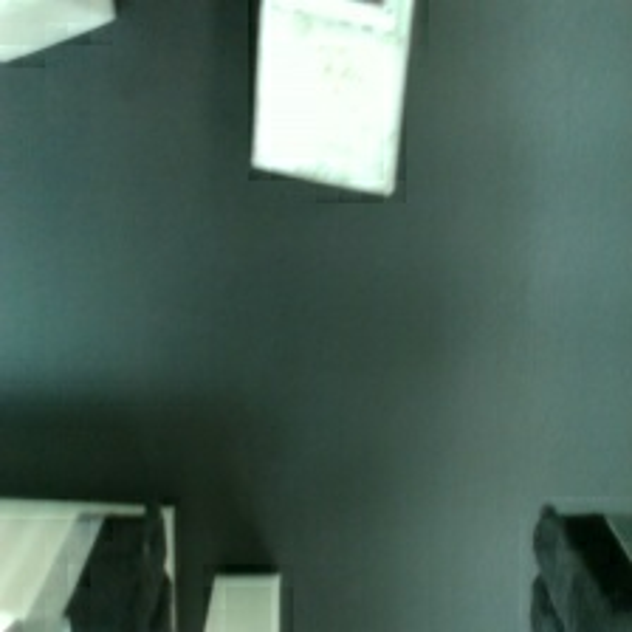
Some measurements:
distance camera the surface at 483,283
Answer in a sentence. That's 0.132m.
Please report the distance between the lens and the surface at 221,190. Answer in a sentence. The surface at 221,190 sits about 0.126m away.
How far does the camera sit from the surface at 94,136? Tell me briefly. Depth: 0.122m.
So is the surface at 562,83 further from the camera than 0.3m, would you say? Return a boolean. False
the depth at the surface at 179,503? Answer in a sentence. I'd estimate 0.138m.
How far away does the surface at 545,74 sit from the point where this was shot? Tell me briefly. 0.125m from the camera.
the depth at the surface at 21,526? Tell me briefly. Roughly 0.133m from the viewpoint.
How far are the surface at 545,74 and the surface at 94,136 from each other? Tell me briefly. Straight line: 0.125m.
